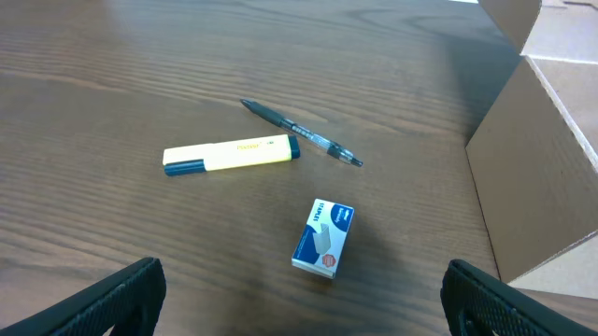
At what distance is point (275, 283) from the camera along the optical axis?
208 mm

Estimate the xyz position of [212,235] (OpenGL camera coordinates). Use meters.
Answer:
(-0.067, -0.051, -0.229)

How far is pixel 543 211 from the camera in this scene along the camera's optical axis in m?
0.180

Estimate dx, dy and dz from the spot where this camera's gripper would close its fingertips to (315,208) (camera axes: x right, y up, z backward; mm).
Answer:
(12, 4, -133)

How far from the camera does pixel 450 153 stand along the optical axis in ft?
0.942

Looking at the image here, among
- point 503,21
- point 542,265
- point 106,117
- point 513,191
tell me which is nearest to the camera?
point 542,265

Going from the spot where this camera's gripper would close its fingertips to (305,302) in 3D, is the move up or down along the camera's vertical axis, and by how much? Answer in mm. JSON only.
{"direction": "down", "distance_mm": 56}

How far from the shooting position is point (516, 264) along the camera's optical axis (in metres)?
0.200

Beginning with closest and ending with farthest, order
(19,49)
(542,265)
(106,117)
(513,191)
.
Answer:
(542,265), (513,191), (106,117), (19,49)

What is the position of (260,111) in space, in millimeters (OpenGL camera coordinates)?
(-42, 58, -309)

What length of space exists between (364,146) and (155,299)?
9.18 inches

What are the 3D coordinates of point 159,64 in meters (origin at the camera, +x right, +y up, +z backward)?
(-0.173, 0.126, -0.367)

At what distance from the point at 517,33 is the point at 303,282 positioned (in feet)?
0.779

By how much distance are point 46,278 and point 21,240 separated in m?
0.043

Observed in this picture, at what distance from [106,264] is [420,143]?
0.928ft

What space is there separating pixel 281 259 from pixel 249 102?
173 millimetres

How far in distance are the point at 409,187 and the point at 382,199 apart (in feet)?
0.094

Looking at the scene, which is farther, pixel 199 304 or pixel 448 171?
pixel 448 171

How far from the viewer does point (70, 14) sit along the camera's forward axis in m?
0.441

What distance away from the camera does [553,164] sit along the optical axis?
0.580 feet

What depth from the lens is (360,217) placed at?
0.794 ft

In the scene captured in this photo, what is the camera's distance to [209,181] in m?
0.260

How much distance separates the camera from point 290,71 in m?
0.364

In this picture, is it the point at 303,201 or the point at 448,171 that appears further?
the point at 448,171

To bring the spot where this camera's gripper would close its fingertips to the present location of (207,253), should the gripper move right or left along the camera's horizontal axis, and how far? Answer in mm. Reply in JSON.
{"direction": "left", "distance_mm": 67}

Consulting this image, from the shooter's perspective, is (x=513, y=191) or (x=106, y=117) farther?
(x=106, y=117)

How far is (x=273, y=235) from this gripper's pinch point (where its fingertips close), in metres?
0.138
